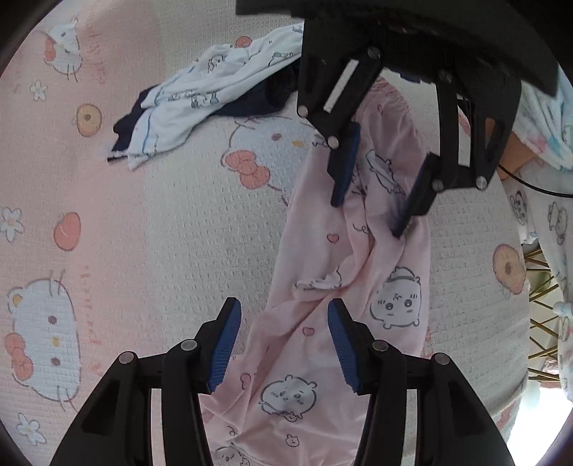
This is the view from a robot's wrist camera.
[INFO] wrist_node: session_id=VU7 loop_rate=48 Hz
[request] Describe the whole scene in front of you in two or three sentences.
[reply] A long piece of pink clothing with cartoon prints lies on a pale sheet decorated with cartoon characters and flowers. Black gripper fingers reach in from the bottom edge, and another black gripper is at the garment from the top right. A folded white and dark blue cloth lies further back, and a thin black cable is visible at the right.
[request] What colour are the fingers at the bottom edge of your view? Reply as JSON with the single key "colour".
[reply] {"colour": "black"}
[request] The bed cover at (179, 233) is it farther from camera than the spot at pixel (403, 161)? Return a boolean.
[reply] true
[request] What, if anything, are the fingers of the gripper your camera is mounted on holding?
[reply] My gripper's fingers are open and don't appear to be holding anything, though the pink fabric lies just beyond and between them.
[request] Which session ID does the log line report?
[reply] The log line reports session ID VU7.
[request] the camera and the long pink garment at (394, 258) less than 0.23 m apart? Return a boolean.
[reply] true
